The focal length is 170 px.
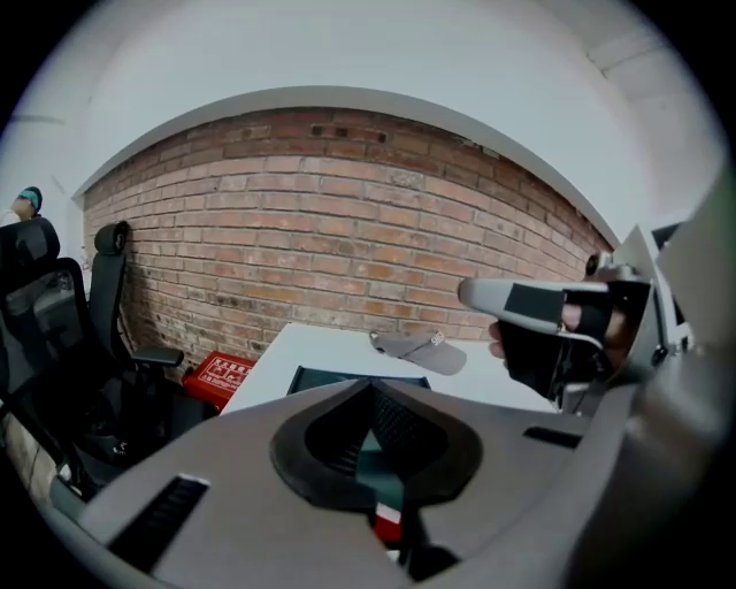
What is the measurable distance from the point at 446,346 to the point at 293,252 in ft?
1.748

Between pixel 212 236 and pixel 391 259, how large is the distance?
0.618 metres

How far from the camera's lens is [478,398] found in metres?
0.355

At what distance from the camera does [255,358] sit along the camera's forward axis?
0.618 m

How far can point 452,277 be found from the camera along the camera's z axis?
54.3 cm

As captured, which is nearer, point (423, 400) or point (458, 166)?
point (423, 400)

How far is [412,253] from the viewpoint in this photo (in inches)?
20.25

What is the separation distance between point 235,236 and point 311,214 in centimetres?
27.0

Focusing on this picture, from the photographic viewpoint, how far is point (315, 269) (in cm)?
51.7

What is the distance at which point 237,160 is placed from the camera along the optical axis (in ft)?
1.297

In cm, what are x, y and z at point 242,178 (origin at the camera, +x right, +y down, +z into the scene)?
(-39.8, -36.7, 41.7)

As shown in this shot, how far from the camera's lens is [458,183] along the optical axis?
45.2 cm

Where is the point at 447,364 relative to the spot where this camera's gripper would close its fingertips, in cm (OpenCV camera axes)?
(21.3, 13.9, 32.7)

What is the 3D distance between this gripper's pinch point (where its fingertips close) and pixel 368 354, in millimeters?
386

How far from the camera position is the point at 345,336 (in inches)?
21.78

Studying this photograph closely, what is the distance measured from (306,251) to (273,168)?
0.281 m

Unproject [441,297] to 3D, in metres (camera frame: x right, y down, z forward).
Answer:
(0.248, 0.009, 0.563)

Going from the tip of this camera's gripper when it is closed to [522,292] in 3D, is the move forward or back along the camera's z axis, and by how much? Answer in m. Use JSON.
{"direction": "back", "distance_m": 0.020}

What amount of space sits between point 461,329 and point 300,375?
579mm

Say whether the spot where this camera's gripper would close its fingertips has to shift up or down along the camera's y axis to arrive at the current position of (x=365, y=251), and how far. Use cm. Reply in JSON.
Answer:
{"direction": "up", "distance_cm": 18.3}

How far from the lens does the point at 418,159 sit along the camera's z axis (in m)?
0.428

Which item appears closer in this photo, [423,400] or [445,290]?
[423,400]

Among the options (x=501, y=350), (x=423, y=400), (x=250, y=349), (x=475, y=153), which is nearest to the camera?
(x=423, y=400)

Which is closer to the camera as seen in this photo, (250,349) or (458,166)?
(458,166)

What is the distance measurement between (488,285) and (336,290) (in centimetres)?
47.0

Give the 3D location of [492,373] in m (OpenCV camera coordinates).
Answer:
(0.394, 0.249, 0.452)

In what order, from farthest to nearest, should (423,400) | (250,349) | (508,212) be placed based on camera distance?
(250,349) → (508,212) → (423,400)
